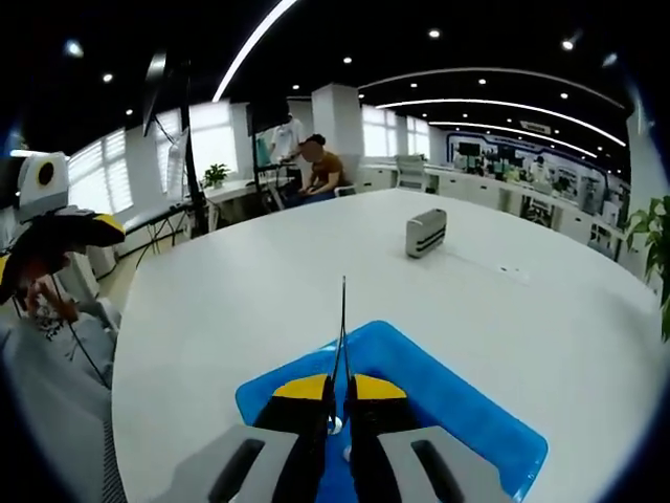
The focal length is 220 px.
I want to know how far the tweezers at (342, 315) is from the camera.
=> 24.0 centimetres
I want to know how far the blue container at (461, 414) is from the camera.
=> 10.5 centimetres
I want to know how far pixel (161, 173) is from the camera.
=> 271.4 centimetres
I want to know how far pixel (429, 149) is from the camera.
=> 569.9 centimetres
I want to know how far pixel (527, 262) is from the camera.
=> 33.5 centimetres
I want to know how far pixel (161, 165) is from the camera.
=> 265.3 centimetres
